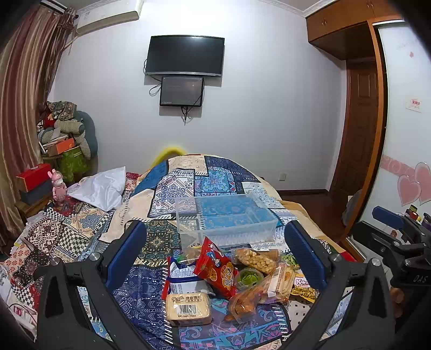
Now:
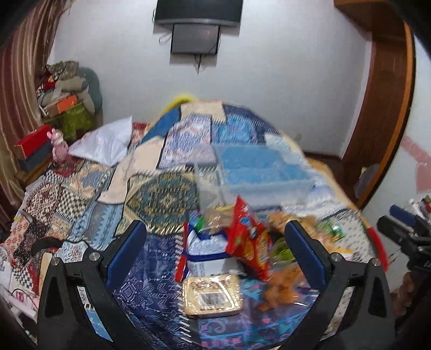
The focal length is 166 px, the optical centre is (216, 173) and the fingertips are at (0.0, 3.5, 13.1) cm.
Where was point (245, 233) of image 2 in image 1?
[210, 262]
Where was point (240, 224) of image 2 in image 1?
[206, 256]
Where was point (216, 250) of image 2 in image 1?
[190, 275]
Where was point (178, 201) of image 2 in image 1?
[165, 243]
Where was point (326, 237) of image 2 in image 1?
[288, 265]
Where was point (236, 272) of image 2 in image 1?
[206, 291]
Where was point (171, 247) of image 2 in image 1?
[159, 275]
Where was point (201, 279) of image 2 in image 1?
[180, 295]
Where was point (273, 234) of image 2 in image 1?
[238, 266]
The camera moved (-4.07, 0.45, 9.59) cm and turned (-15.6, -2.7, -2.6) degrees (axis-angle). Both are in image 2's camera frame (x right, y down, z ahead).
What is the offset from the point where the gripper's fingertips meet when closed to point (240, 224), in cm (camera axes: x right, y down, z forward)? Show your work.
Same point in image 1: (206, 256)
Lens distortion: too large to triangulate
Depth by eye ≈ 20.5 cm
Right of the camera ≈ 3.1 cm
Down from the camera ≈ 6.5 cm
From the fingertips = (right, down, depth) - fingertips = (3.1, 6.5, 20.5) - (0.0, 3.5, 13.1) = (3.1, 3.0, 7.4) cm
Is that point where the fingertips would close? no
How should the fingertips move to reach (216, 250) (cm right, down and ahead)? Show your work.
Same point in image 1: (190, 275)
Lens distortion: too large to triangulate
Depth by eye ≈ 20.3 cm
Right of the camera ≈ 0.0 cm
Down from the camera ≈ 10.2 cm
From the fingertips = (right, down, depth) - fingertips = (0.0, 10.2, 20.3) - (0.0, 3.5, 13.1) = (0.0, 6.7, 7.2) cm
Is that point where the fingertips would close? no
